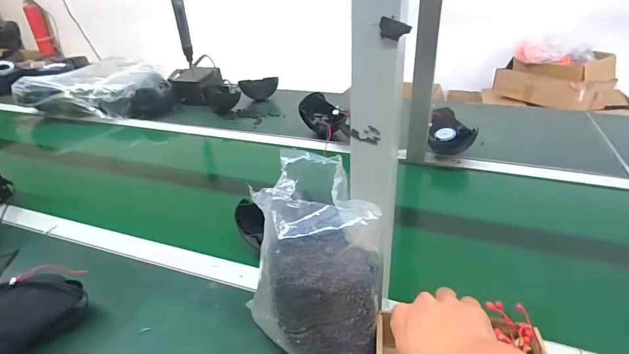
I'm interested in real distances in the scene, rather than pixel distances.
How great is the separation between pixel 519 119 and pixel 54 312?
1072 millimetres

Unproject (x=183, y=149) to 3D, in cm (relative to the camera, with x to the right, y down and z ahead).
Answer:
(-47.8, -9.9, 136.7)

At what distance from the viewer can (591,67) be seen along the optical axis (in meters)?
1.767

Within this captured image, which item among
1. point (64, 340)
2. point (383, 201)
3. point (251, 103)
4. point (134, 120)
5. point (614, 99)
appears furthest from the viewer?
point (614, 99)

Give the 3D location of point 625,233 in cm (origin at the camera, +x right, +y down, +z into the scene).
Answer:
(70.4, 12.8, 84.7)

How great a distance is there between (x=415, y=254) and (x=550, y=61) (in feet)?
4.719

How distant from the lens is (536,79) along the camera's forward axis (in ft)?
5.765

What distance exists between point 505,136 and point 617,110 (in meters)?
1.386

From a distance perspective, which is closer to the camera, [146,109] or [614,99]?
[146,109]

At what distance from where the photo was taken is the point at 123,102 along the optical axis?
1.138 meters

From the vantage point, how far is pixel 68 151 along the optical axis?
4.215 feet

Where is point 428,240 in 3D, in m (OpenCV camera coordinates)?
(0.263, 0.148, 0.864)

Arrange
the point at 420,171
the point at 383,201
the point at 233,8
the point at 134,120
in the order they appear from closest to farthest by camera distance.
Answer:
the point at 383,201, the point at 420,171, the point at 134,120, the point at 233,8

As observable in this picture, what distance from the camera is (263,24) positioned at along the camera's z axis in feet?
4.946

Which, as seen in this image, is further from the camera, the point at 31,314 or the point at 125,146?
the point at 125,146

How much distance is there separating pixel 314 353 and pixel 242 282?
0.190 meters

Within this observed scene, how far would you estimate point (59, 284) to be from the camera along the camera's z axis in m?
0.486

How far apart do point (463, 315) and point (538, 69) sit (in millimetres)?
1947

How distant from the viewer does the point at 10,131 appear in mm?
1472

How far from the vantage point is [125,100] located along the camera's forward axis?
1.138 m

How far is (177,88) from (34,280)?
83.9 cm

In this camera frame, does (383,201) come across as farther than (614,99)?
No

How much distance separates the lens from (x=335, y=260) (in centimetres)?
38.2
